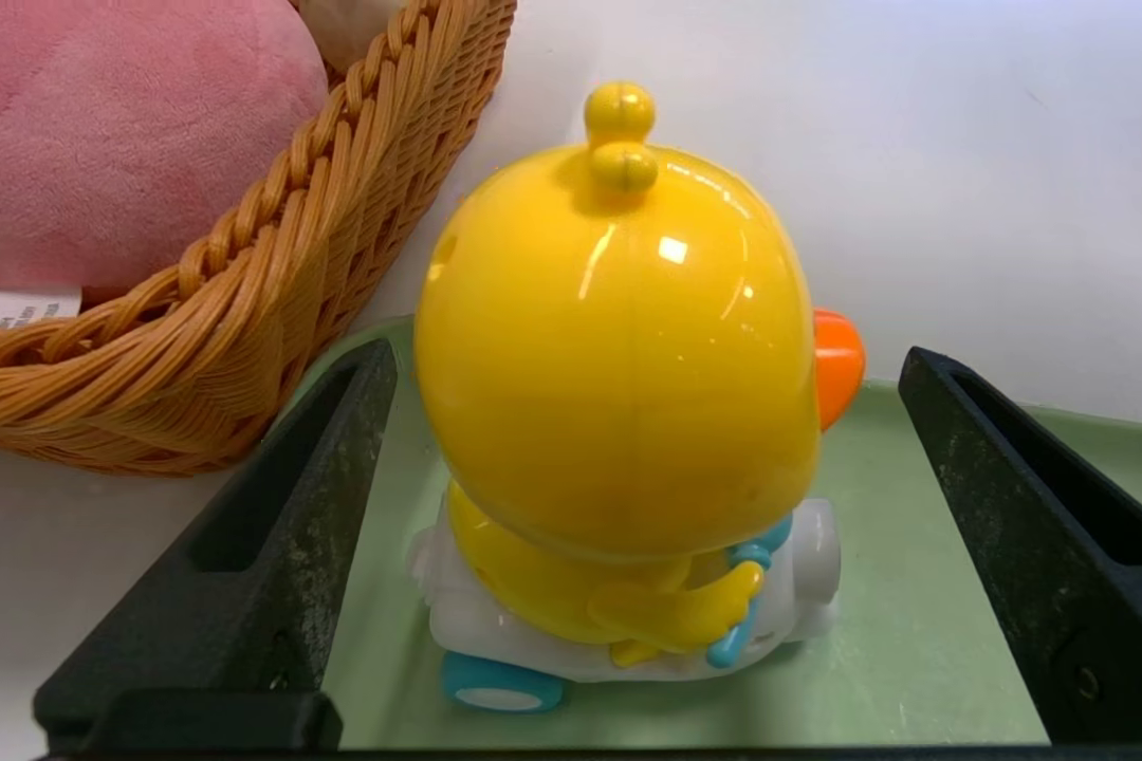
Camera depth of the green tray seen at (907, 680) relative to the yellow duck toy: farther.
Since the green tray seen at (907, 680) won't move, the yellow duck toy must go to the right in the image to meet it.
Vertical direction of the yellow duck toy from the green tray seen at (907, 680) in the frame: up
